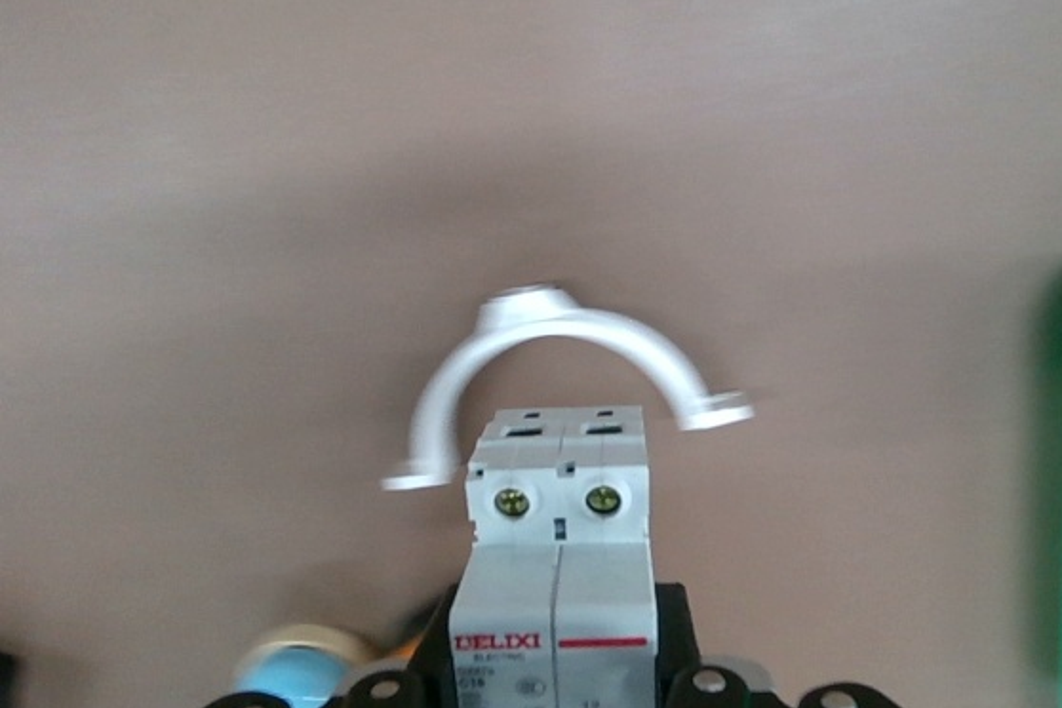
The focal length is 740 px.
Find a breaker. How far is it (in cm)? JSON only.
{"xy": [552, 625], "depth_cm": 12.6}
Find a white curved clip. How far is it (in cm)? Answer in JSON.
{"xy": [526, 313], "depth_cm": 29.5}
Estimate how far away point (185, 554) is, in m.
0.35
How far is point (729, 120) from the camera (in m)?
0.28
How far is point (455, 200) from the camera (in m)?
0.30
